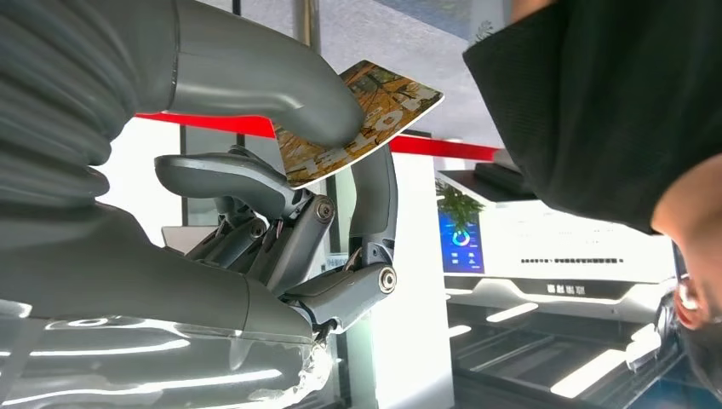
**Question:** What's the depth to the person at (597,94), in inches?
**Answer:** 19.4 inches.

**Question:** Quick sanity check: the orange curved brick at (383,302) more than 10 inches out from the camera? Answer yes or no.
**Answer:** This image doesn't seem to have an orange curved brick in it.

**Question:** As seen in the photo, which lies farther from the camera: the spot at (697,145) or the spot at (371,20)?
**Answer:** The spot at (371,20).

